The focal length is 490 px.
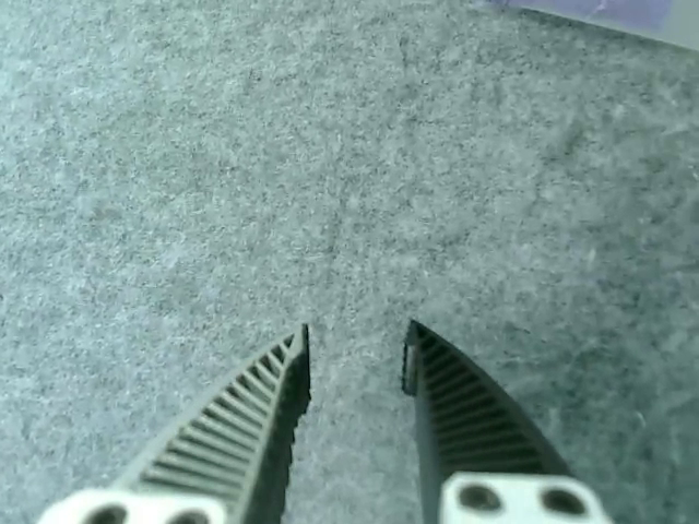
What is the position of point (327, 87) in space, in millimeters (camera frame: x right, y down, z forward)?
(-8, -74, 209)

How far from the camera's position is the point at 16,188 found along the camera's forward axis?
9.07 inches

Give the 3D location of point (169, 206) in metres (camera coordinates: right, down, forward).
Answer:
(-0.075, -0.023, 0.208)

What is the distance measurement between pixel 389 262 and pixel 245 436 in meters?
0.100

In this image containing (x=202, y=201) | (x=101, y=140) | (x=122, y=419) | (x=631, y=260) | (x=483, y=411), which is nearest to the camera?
(x=483, y=411)

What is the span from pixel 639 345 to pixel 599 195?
52 mm

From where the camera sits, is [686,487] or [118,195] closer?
[686,487]

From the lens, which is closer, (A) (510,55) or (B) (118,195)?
(A) (510,55)

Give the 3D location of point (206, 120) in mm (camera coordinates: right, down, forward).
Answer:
(-62, -62, 218)

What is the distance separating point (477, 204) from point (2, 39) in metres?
0.271

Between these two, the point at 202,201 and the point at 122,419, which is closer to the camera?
the point at 122,419

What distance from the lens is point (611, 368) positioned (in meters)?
0.153

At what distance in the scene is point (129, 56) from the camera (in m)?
0.241

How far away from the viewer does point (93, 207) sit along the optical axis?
0.216 m

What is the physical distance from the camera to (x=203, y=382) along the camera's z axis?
0.180 metres

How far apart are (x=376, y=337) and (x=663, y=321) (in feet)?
0.296

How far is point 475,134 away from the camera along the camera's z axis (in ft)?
0.615

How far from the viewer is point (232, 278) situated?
19.1cm

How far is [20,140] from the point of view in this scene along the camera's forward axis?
0.240 meters

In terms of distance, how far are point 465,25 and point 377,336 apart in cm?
13.3

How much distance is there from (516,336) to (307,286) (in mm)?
75

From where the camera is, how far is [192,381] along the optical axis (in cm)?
18.2

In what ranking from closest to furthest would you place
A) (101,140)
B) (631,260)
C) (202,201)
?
1. (631,260)
2. (202,201)
3. (101,140)
